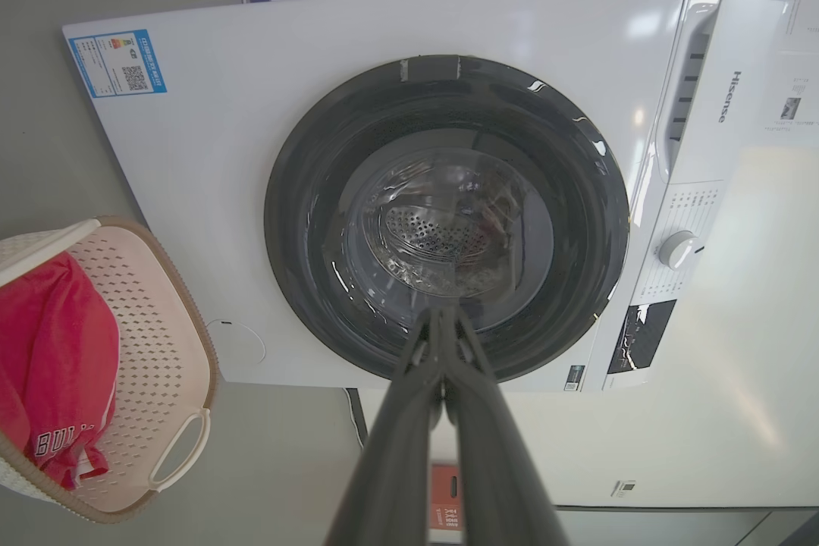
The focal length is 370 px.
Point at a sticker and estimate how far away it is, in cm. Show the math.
Pixel: (115, 58)
Endpoints: (113, 33), (121, 95)
Size in pixels = √((121 − 113)² + (95 − 33)²) = 63 px
Physical size ≈ 7.1 cm
Distance from the camera = focal length × physical size / size in pixels = 370 × 7.1 / 63 = 41.7 cm
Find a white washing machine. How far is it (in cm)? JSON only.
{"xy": [395, 156], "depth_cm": 48.8}
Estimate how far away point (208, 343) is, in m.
0.524
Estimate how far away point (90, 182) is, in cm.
49.2
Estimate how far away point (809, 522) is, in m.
2.103
